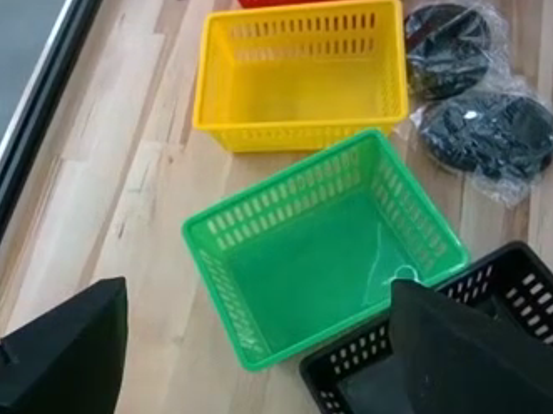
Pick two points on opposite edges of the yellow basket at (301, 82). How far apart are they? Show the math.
Physical size ≈ 11.5 cm
Edge pixels: (293, 5), (304, 148)
Size in the image = √((304 - 293)² + (148 - 5)²) = 143 px
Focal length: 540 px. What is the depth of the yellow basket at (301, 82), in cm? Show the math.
Distance = focal length · physical size / size in the image = 540 · 11.5 / 143 = 43.4 cm
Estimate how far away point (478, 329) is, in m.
0.08
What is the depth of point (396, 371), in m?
0.36
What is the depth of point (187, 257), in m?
0.42
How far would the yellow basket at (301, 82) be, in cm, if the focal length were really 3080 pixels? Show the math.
Distance = focal length · physical size / size in the image = 3080 · 11.5 / 143 = 247.7 cm
